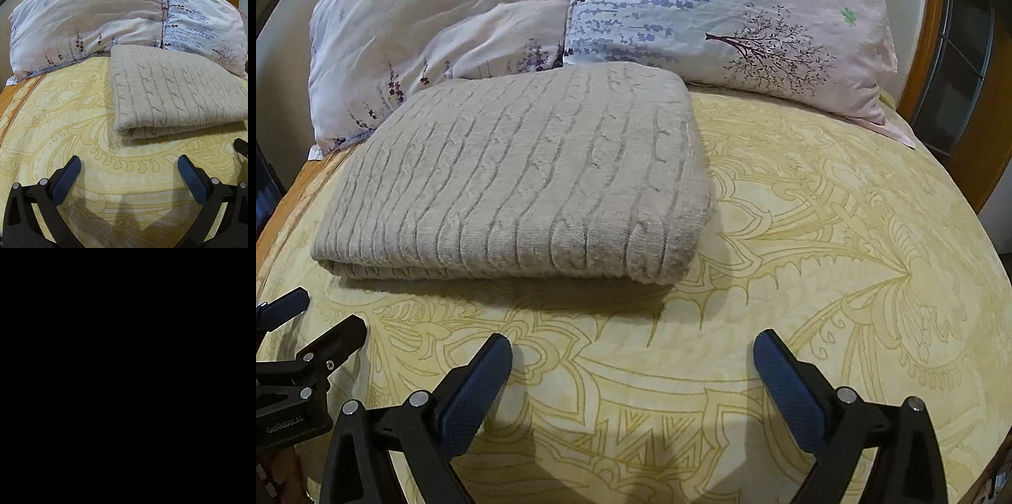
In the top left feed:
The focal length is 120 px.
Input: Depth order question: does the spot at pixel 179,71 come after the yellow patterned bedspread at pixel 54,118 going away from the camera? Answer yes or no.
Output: no
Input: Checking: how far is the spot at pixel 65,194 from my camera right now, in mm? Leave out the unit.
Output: 71
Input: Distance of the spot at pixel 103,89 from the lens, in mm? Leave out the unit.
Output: 184
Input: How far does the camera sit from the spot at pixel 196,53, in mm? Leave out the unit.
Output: 247
